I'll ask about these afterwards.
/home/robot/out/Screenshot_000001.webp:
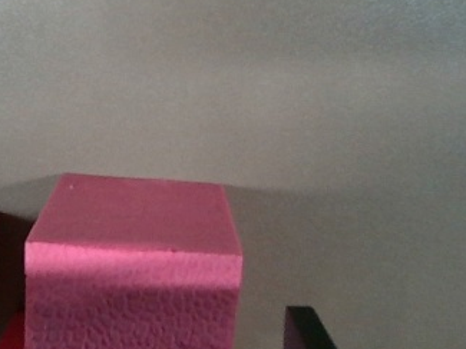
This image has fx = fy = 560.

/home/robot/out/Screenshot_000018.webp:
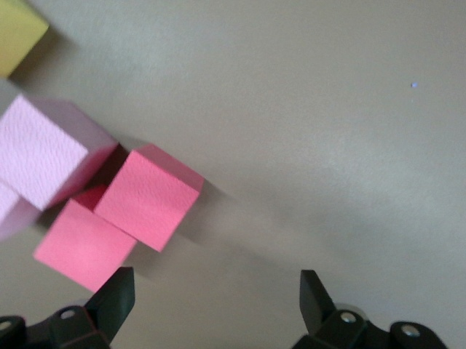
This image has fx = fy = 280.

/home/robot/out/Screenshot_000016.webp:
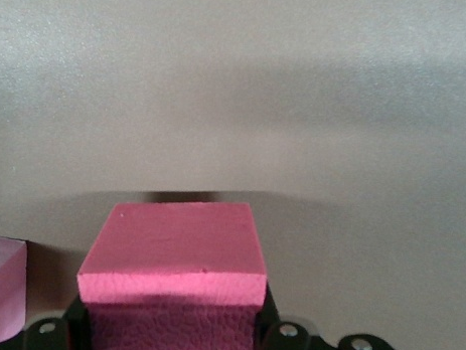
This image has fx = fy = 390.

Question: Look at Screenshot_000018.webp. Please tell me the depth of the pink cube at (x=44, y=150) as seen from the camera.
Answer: Around 20.3cm

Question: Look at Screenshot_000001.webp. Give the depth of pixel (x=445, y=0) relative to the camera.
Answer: Around 19.8cm

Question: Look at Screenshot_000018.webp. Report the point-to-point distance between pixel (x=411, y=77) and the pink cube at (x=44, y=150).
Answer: Around 32.1cm

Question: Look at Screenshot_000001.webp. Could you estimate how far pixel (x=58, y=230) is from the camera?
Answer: Around 15.8cm

